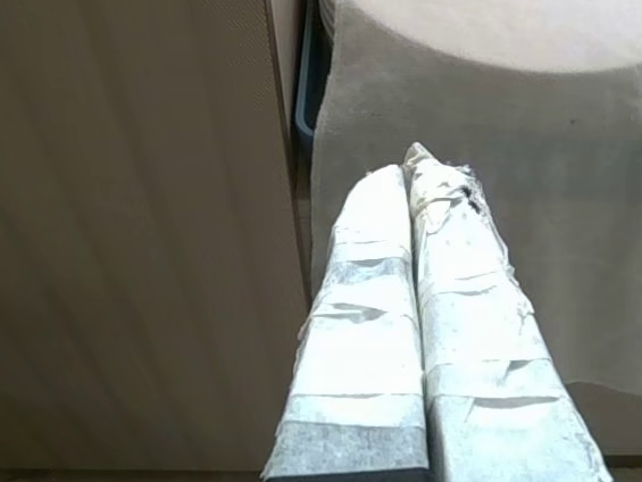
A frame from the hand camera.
distance camera to the point at <185, 24> = 303 mm
the point at <188, 392> vs the point at <143, 150> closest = the point at <143, 150>
camera-to-point at <171, 267> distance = 440 mm
